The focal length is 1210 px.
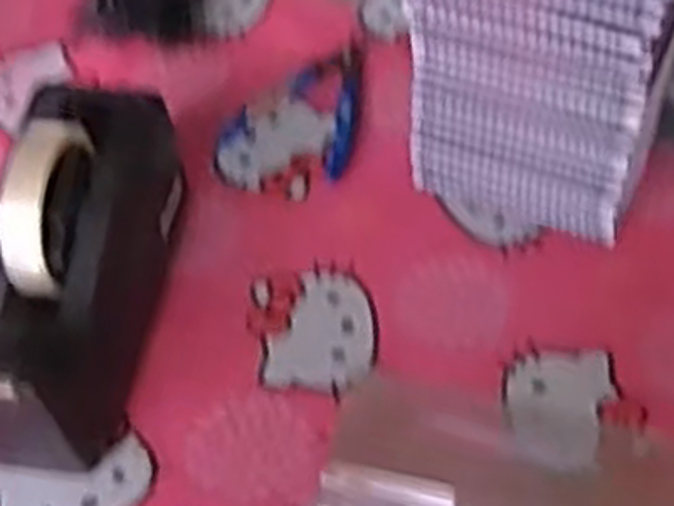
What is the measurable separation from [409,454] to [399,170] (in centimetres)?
19.5

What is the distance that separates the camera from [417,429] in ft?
2.200

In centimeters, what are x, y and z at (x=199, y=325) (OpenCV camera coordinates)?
(-7.9, 4.2, 71.7)

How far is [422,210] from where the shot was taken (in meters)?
0.753

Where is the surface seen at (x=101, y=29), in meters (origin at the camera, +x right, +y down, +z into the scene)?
(-0.161, -0.155, 0.851)

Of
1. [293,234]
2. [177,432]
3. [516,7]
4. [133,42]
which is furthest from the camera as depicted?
[133,42]

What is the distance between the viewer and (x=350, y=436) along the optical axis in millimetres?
668

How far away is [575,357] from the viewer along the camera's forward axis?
683mm

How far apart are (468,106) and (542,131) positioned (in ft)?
0.147

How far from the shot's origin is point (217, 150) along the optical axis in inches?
31.00

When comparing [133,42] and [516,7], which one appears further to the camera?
[133,42]

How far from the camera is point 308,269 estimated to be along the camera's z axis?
0.733 metres

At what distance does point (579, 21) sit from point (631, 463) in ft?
0.785

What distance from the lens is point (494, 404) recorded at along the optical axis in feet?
2.210

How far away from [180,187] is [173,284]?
62 mm

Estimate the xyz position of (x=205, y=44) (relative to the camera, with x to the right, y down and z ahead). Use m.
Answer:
(-0.090, -0.144, 0.846)

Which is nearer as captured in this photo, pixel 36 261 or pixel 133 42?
pixel 36 261

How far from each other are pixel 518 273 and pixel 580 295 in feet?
0.129

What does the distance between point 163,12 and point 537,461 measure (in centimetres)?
40.0

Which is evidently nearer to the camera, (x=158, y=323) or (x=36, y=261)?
(x=36, y=261)

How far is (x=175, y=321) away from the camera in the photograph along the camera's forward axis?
2.358ft

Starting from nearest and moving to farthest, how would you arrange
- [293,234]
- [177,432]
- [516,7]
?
[516,7], [177,432], [293,234]

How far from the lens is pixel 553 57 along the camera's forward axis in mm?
623
